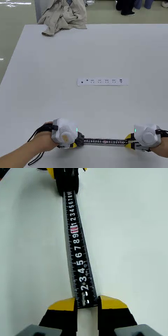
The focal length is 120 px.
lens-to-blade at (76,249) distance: 15 centimeters.
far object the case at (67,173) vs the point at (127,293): The case at (67,173).
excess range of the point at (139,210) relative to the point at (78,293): 7 centimeters.
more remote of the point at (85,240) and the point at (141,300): The point at (85,240).
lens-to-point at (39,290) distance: 14 centimeters.
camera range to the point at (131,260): 15 centimeters.
